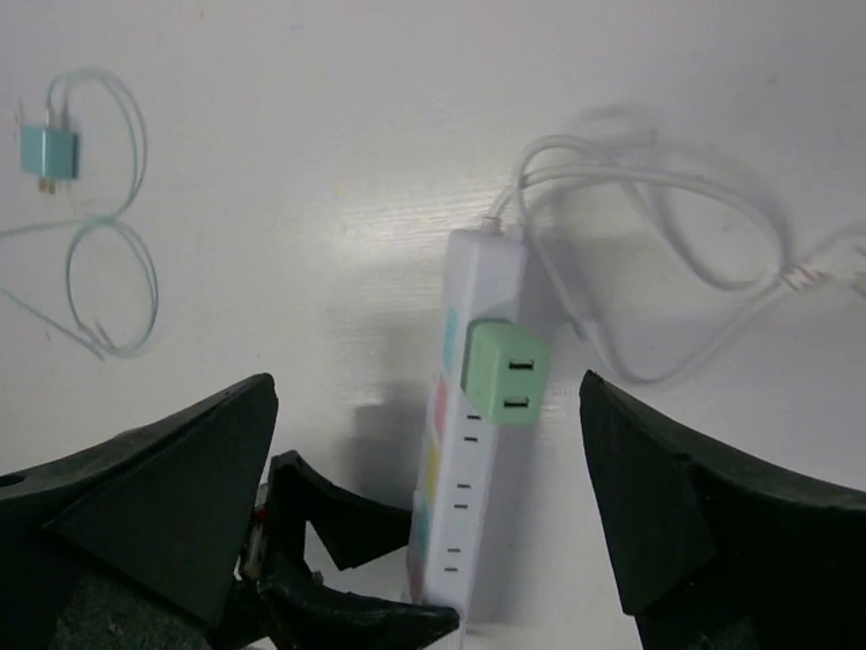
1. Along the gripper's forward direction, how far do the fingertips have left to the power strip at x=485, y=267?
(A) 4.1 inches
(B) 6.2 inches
(A) 4.1 inches
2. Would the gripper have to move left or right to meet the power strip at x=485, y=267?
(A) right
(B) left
(A) right
